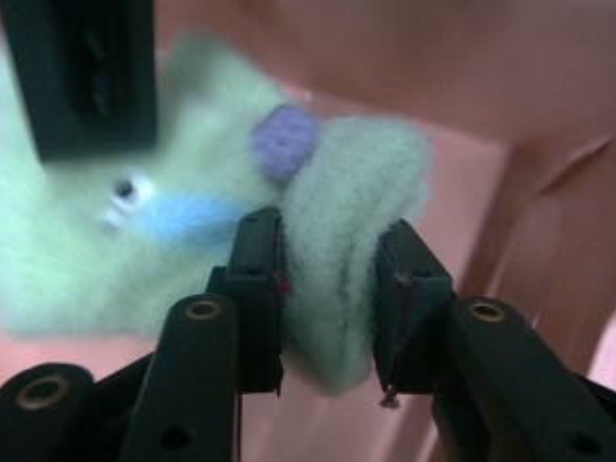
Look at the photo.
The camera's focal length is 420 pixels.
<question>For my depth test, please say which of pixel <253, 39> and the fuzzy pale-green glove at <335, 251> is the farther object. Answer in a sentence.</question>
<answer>It's pixel <253, 39>.</answer>
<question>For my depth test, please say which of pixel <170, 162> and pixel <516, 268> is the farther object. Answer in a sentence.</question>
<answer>It's pixel <516, 268>.</answer>
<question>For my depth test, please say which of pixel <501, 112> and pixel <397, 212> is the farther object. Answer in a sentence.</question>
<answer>It's pixel <501, 112>.</answer>
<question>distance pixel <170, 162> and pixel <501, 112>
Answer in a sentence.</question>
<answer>They're about 10cm apart.</answer>
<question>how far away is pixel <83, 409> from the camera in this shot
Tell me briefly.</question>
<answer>Estimated at 5cm.</answer>
